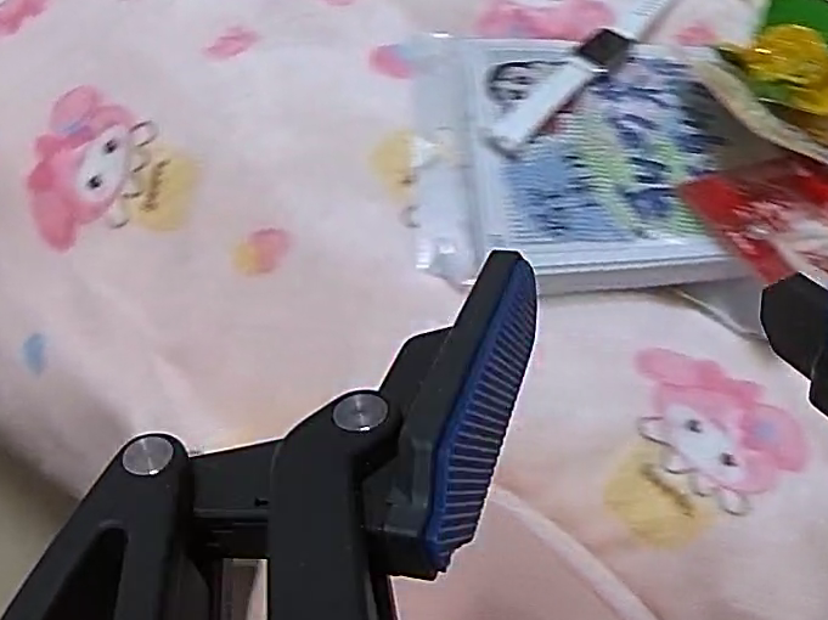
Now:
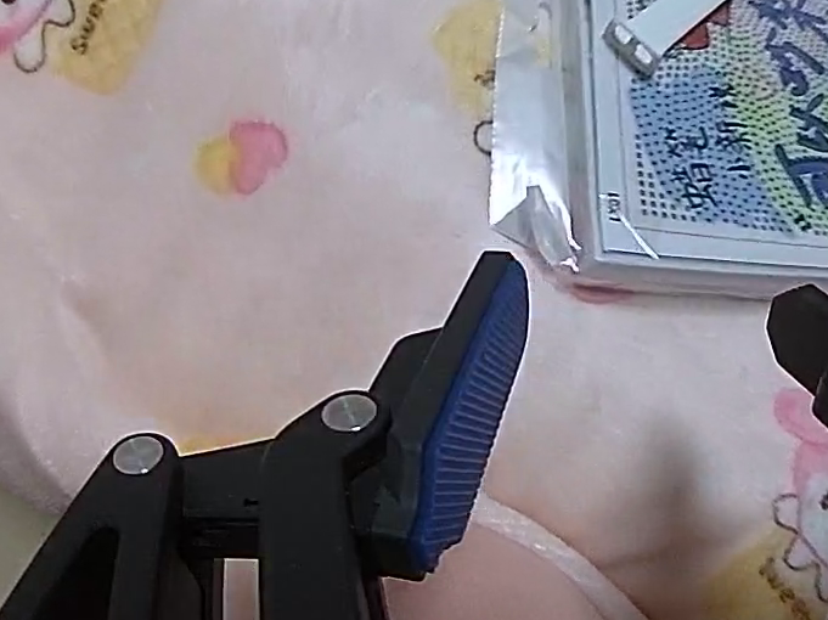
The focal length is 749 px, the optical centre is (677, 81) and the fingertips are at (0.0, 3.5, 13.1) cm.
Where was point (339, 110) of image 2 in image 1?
[317, 213]
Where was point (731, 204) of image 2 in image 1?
[583, 229]
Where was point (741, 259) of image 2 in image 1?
[592, 263]
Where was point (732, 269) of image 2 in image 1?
[586, 270]
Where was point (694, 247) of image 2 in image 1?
[558, 260]
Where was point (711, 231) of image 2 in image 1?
[569, 248]
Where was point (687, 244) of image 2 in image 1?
[552, 259]
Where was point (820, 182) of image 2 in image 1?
[654, 204]
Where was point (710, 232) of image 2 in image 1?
[569, 249]
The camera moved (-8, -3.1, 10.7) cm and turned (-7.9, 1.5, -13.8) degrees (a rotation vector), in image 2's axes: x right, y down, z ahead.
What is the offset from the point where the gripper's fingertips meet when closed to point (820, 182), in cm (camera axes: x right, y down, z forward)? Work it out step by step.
Match in image 1: (654, 204)
Lens distortion: small
Corrected for the turn = (654, 204) rotated by (7.9, -1.5, 13.8) degrees = (619, 89)
Disparity in x = 619 - 820 = -201 px
Pixels from centre = 619 - 677 = -58 px
Depth = (focal length * move right - pixels from centre * move ahead) / disparity = (749 * (-8) - (-58) * 10.7) / (-201) = (-5992 - (-620.6)) / (-201) = -5371.4 / (-201) = 26.7 cm
Right of the camera = (x - centre x) * depth / focal length = (820 - 677) * 26.7 / 749 = 5.1 cm
Down from the camera = (y - centre y) * depth / focal length = (182 - 81) * 26.7 / 749 = 3.6 cm
Offset = (right, down, depth) - fingertips = (5.1, 3.6, 26.7) - (0.0, 3.5, 13.1) = (5.1, 0.1, 13.6) cm
Between the fingers? no
